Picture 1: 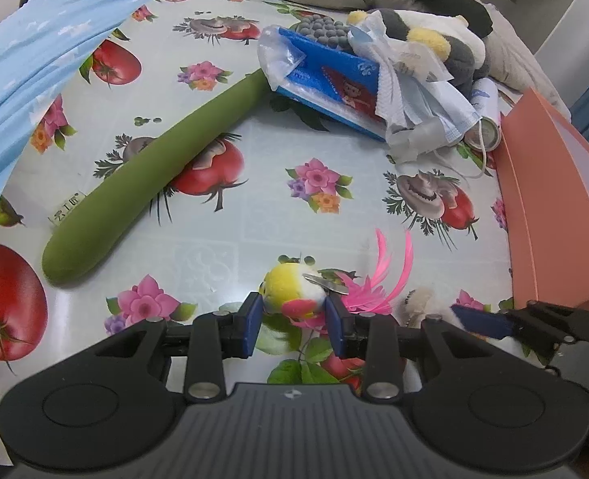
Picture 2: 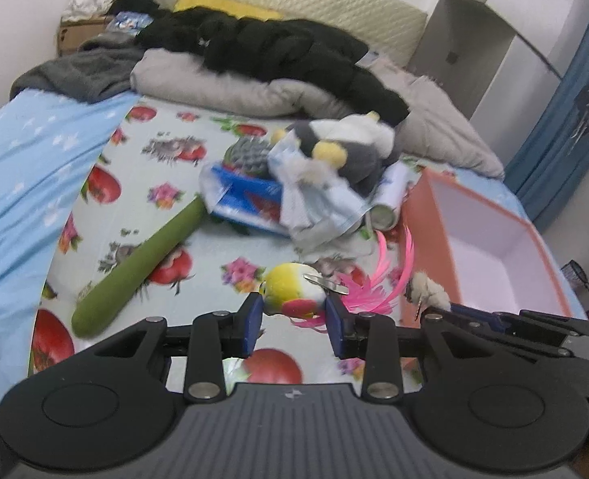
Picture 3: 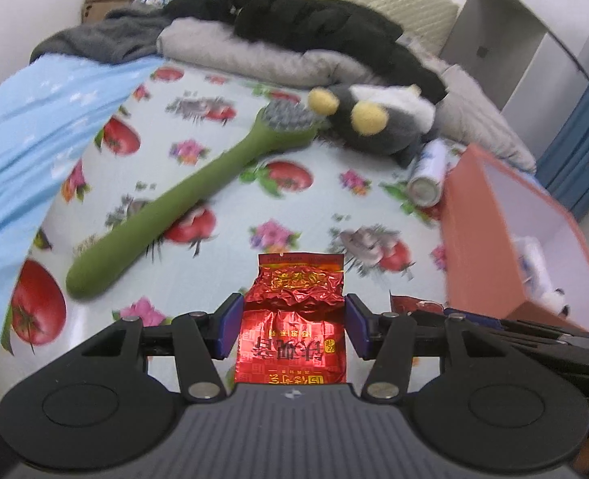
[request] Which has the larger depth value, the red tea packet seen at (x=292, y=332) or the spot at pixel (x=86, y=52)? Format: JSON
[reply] {"value": "spot at pixel (x=86, y=52)"}
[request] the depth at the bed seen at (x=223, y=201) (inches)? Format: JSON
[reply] {"value_in": 13.9}
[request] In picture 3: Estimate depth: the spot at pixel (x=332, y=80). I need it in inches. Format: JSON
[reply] {"value_in": 25.2}
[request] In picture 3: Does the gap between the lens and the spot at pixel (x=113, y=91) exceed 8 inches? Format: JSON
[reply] {"value": true}
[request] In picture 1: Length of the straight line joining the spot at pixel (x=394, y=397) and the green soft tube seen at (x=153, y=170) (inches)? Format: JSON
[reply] {"value_in": 7.8}
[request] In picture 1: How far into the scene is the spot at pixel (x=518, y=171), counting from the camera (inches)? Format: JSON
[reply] {"value_in": 12.1}
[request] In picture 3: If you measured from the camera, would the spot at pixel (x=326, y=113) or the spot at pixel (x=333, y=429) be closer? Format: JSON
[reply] {"value": "spot at pixel (x=333, y=429)"}
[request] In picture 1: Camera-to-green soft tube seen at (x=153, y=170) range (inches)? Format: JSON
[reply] {"value_in": 7.6}
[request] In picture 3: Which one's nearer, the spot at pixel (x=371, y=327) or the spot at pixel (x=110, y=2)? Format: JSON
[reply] {"value": "spot at pixel (x=371, y=327)"}
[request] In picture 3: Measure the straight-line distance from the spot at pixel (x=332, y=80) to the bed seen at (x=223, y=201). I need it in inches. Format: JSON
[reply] {"value_in": 18.6}
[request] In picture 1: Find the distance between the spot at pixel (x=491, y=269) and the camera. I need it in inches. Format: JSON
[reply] {"value_in": 10.3}
